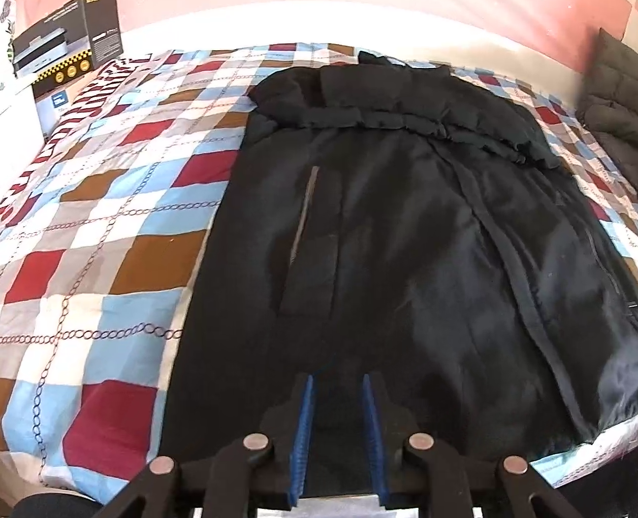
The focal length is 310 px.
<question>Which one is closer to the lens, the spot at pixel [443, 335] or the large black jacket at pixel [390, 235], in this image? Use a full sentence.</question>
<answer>Out of the spot at pixel [443, 335] and the large black jacket at pixel [390, 235], closest to the camera is the spot at pixel [443, 335].</answer>
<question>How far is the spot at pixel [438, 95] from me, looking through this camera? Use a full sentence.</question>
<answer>The range from the camera to the spot at pixel [438, 95] is 0.379 meters.</answer>
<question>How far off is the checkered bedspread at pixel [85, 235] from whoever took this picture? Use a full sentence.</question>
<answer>In this image, the depth of the checkered bedspread at pixel [85, 235] is roughly 0.258 meters.</answer>
